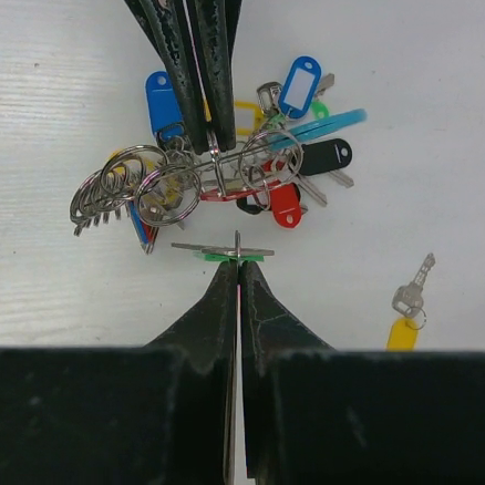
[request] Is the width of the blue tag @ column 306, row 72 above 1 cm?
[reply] yep
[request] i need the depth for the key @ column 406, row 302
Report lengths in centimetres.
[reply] 33.1
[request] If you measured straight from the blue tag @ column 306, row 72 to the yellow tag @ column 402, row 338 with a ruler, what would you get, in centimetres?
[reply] 21.0
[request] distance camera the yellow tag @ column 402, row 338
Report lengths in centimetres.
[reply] 32.9
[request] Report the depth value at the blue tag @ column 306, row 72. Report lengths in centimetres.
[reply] 29.8
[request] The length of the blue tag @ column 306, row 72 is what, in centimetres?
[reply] 4.5
